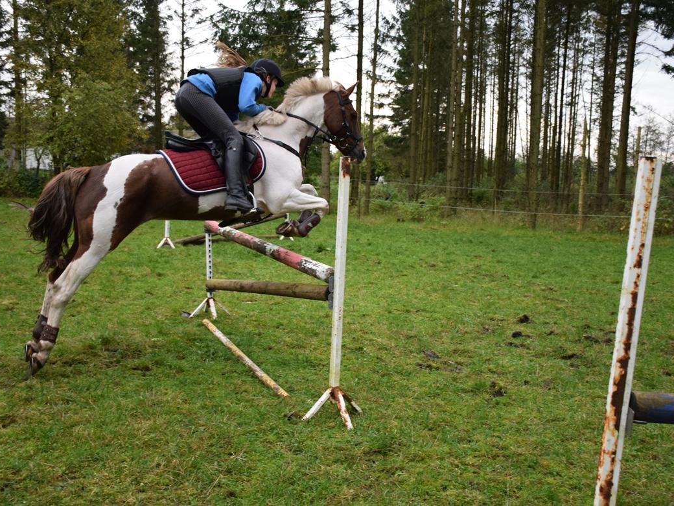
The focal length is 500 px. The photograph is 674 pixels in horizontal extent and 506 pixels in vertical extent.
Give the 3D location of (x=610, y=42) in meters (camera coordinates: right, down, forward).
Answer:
(9.92, -7.62, 18.45)

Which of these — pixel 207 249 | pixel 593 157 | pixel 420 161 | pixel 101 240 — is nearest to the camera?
pixel 101 240

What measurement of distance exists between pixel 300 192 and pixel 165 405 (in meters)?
1.90

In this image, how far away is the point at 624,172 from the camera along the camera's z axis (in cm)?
1567

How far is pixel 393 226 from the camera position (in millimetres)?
14305

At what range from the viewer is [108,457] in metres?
2.62

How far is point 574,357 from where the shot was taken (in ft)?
15.0

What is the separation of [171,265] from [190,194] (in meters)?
4.55

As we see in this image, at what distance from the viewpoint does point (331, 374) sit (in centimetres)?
327

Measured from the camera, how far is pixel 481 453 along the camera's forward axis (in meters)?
2.86

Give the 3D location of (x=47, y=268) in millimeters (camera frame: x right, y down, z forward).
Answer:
(-2195, 115, 3783)

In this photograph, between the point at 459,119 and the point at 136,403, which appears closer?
the point at 136,403

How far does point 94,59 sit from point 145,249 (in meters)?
12.1

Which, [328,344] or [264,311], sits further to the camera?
[264,311]

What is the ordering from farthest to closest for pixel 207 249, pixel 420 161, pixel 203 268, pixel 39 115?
pixel 420 161
pixel 39 115
pixel 203 268
pixel 207 249

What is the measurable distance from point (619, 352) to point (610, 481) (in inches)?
16.9

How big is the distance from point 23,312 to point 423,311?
433 centimetres

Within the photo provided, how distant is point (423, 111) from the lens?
21.3m

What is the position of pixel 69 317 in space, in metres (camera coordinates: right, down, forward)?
(-2.76, 0.66, 5.13)

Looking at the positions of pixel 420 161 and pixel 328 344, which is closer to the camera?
pixel 328 344

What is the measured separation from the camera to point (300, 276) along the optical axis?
751 cm

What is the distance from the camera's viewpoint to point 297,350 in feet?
14.9

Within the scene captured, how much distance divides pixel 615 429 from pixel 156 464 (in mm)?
2119
